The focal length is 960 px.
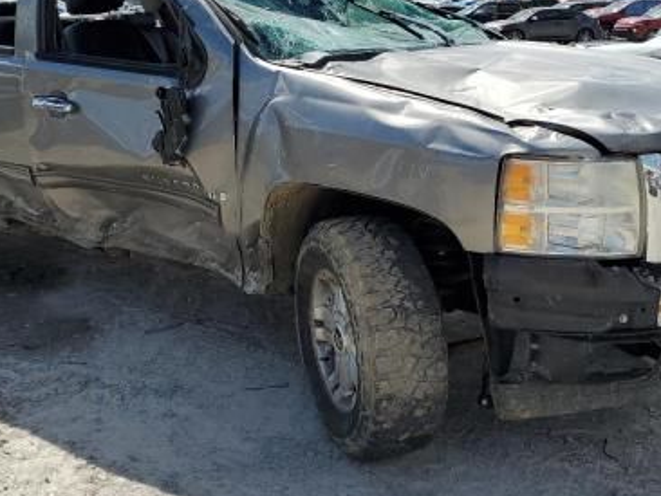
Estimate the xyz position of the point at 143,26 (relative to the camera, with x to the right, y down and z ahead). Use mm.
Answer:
(-887, -1055, 4461)

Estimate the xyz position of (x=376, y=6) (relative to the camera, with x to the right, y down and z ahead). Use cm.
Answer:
(22, -117, 461)

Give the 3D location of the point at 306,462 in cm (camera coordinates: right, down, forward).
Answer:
(-9, 76, 342)

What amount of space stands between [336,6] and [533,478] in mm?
2229

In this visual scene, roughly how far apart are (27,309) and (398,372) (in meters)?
2.56

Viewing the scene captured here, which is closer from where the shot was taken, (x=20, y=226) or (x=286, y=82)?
(x=286, y=82)

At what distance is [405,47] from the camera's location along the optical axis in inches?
162

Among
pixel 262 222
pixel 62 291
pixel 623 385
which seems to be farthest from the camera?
pixel 62 291

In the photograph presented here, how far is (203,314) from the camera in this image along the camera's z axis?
4820 millimetres

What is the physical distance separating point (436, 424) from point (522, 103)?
1.10 metres

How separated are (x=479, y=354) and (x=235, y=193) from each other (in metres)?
1.47

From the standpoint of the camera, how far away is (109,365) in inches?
167

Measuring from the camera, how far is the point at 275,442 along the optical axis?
3.57m

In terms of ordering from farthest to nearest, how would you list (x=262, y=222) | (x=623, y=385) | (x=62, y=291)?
(x=62, y=291) → (x=262, y=222) → (x=623, y=385)

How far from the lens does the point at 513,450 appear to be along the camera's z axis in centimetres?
352

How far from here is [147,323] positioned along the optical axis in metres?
4.70

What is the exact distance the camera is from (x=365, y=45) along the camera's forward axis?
12.9 feet

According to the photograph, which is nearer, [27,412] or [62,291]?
[27,412]

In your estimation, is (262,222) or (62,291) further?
(62,291)

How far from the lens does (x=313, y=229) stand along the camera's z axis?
337cm

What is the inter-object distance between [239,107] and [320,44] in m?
0.52

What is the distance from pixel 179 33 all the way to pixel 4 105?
113 cm

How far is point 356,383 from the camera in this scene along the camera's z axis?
10.8 ft
